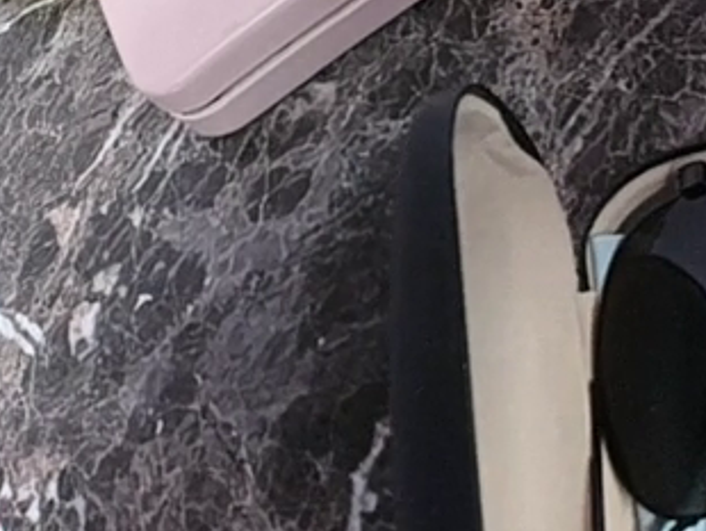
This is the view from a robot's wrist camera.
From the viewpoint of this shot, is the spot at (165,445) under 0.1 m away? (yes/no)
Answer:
No.
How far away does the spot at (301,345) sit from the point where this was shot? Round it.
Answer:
Roughly 0.19 m.
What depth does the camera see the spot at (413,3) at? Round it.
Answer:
0.20 m or so.
